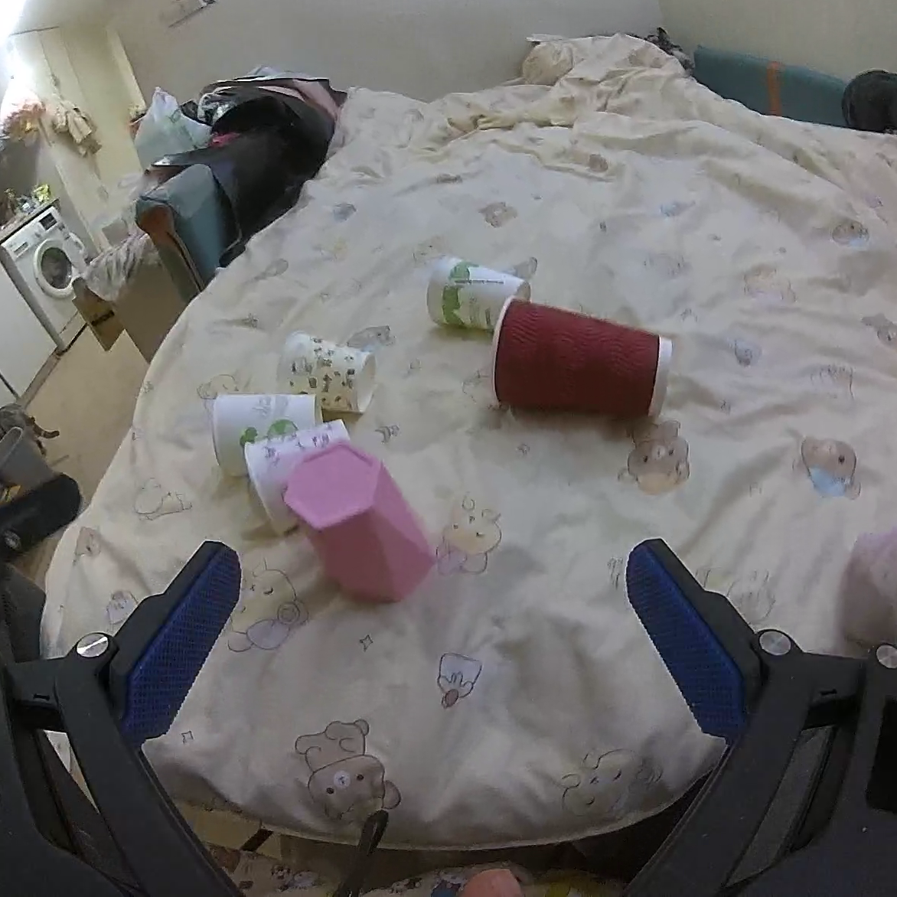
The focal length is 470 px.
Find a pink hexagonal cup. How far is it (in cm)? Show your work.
Pixel: (368, 539)
Edge pixels: (316, 549), (403, 499)
Span in the image = √((403 − 316)² + (549 − 499)²) = 100 px
Physical span ≈ 5.2 cm
Depth = focal length × physical span ÷ span in the image = 470 × 5.2 ÷ 100 = 24.4 cm
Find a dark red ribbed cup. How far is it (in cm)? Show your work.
Pixel: (556, 360)
Edge pixels: (568, 411), (591, 317)
Span in the image = √((591 − 568)² + (411 − 317)²) = 97 px
Physical span ≈ 7.3 cm
Depth = focal length × physical span ÷ span in the image = 470 × 7.3 ÷ 97 = 35.4 cm
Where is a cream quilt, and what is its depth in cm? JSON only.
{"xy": [509, 705], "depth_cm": 21.2}
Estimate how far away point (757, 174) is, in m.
0.523
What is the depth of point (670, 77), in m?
0.897
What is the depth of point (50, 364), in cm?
207.2
